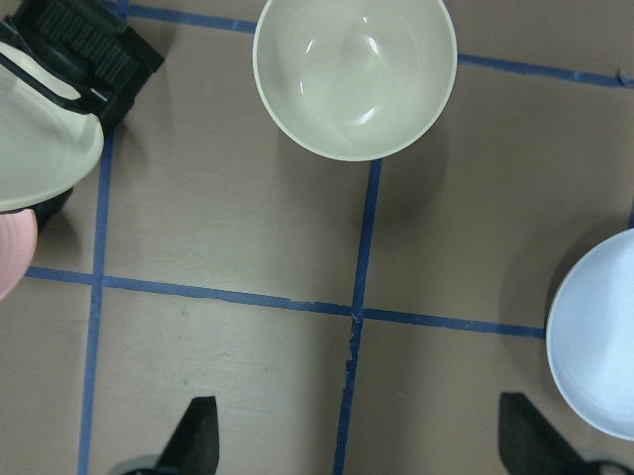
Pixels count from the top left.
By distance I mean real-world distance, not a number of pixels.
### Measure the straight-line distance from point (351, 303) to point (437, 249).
0.097 metres

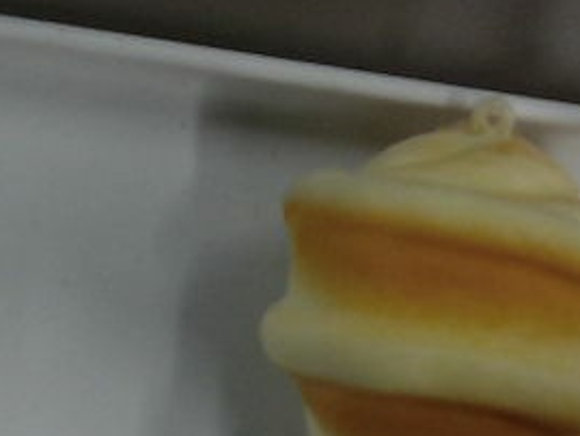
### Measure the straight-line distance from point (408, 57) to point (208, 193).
0.040 metres

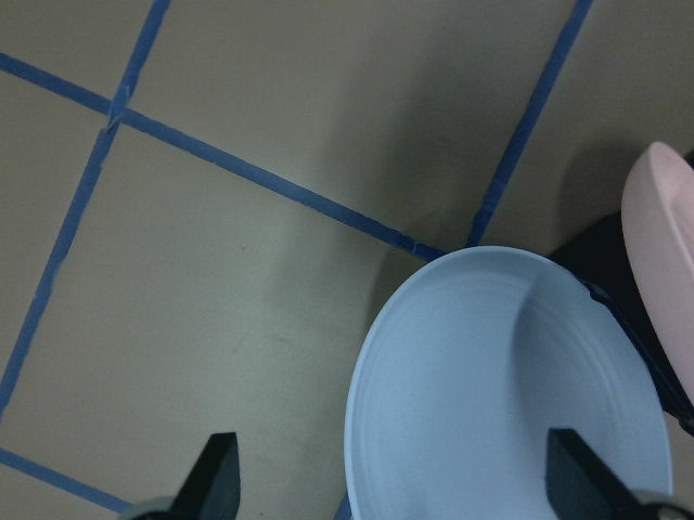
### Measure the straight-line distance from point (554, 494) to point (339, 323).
0.198 metres

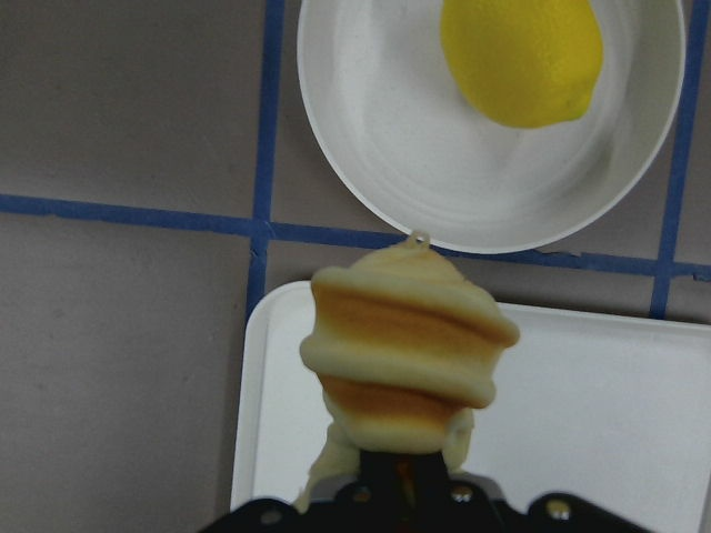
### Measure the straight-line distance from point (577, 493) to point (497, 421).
0.071 metres

